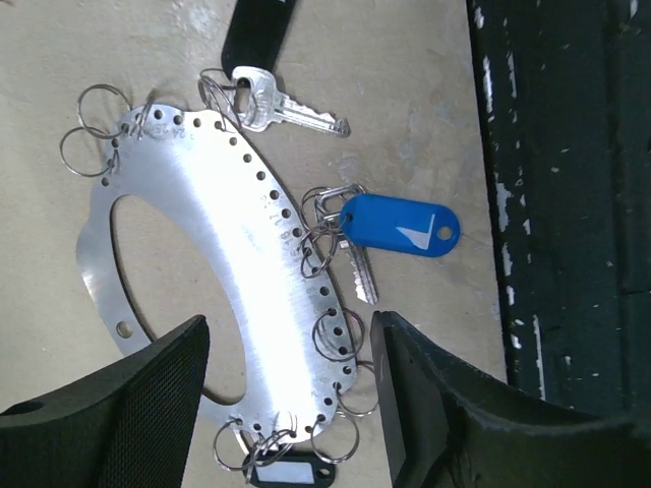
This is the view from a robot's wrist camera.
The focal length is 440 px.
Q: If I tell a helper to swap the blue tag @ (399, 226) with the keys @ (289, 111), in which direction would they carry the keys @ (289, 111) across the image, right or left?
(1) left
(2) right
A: (2)
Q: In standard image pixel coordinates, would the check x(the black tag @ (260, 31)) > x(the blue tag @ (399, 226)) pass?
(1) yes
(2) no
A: (2)
